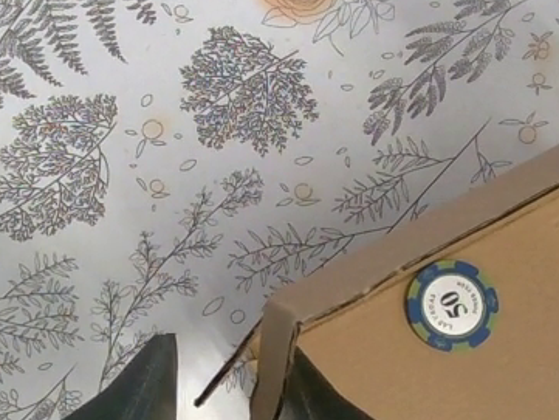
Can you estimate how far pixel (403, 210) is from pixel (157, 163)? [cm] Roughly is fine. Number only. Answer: 11
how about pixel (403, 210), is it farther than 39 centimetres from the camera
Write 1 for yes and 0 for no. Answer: 0
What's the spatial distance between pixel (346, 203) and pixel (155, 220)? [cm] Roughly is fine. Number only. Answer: 8
